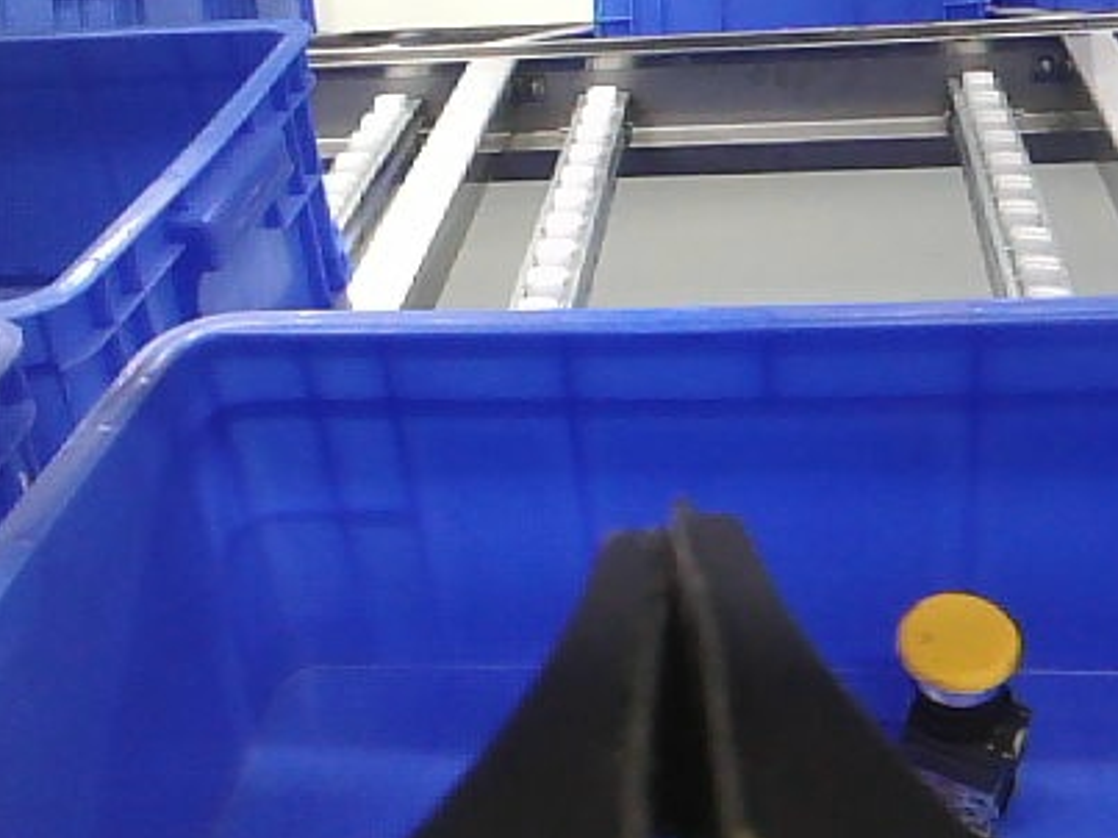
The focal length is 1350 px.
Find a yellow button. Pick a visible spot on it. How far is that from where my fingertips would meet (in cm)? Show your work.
Where the fingertips would meet: pixel (673, 625), depth ≈ 11.7 cm
Yellow button: pixel (961, 645), depth ≈ 42.8 cm
Ahead = object depth − fingertip depth = 42.8 − 11.7 = 31.1 cm
Right of the fingertips ≈ 9.2 cm
Down from the fingertips ≈ 9.0 cm
Total distance = √(ahead² + right² + down²) = √(31.1² + 9.2² + 9.0²) = 33.7 cm
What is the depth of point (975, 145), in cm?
94.0
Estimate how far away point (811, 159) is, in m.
1.077
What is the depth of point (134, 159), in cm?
80.0
